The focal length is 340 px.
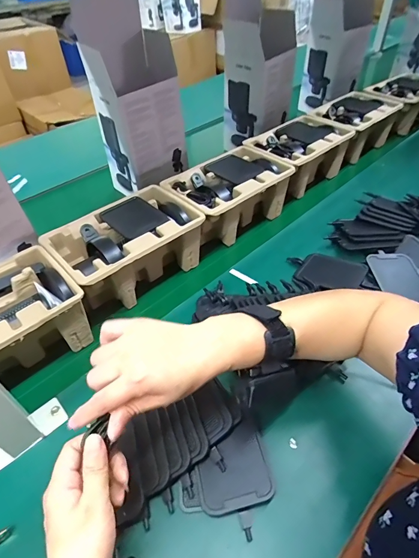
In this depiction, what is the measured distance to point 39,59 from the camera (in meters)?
1.82

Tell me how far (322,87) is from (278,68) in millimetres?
315

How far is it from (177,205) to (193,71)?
1.76 m

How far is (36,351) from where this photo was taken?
481mm

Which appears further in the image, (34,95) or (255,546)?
(34,95)

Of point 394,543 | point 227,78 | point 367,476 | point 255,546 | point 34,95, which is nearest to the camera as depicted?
point 394,543

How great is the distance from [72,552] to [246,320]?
0.735 feet

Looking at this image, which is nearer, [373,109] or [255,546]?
[255,546]

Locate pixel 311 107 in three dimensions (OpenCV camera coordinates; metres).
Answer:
(0.339, -0.568, 1.131)

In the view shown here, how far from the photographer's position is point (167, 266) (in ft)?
2.02

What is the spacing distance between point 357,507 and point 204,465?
0.16 metres

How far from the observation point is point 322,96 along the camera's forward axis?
42.85 inches

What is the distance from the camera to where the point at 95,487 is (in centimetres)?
27.7

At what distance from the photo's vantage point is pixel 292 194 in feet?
2.47

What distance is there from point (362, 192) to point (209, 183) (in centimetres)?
33.6

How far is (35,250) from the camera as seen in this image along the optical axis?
50.7 centimetres

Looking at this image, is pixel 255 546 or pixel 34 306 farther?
pixel 34 306

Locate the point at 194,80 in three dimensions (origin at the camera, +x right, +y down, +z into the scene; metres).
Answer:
(-0.090, -1.173, 2.012)

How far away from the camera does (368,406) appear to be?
0.43 m

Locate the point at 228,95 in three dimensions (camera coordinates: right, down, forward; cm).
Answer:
(4.8, -46.5, 86.3)

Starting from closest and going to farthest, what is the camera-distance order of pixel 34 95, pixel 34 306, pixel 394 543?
pixel 394 543 → pixel 34 306 → pixel 34 95

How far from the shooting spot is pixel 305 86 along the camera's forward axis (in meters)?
1.12

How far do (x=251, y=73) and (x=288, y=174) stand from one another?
0.32 metres
